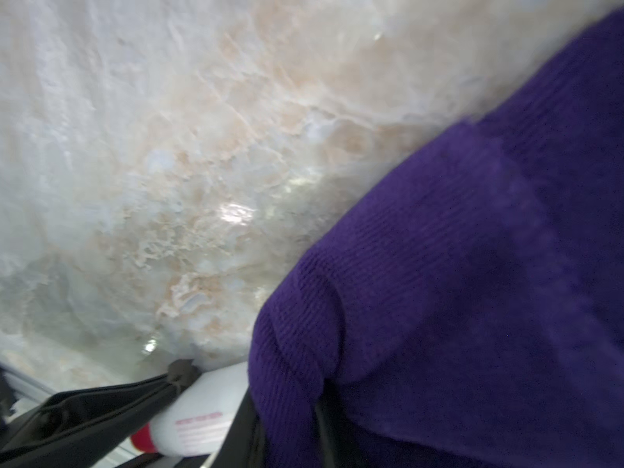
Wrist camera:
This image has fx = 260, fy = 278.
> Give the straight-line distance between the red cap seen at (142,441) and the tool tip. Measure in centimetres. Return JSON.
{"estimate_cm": 10.0}
